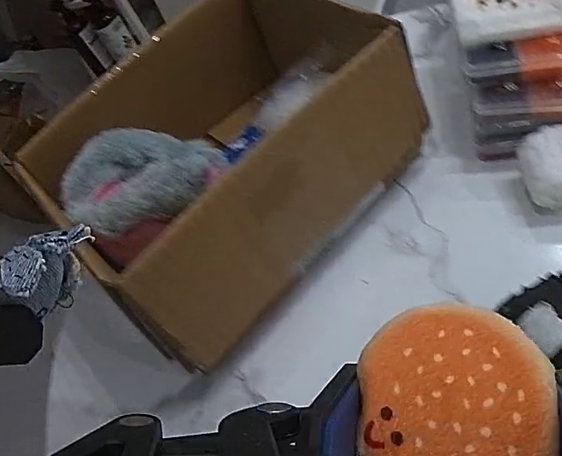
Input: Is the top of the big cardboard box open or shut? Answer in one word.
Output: Open
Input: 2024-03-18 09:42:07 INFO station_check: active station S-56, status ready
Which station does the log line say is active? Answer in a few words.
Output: Station S-56
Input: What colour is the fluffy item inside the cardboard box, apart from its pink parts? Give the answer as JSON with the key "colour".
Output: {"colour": "grey"}
Input: please estimate depth for the open cardboard box @ [279, 194]
Answer in centimeters. Roughly is fine.
Output: Around 32 cm.
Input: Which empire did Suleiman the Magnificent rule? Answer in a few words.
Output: The Ottoman Empire
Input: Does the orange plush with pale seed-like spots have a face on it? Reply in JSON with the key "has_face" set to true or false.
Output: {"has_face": true}
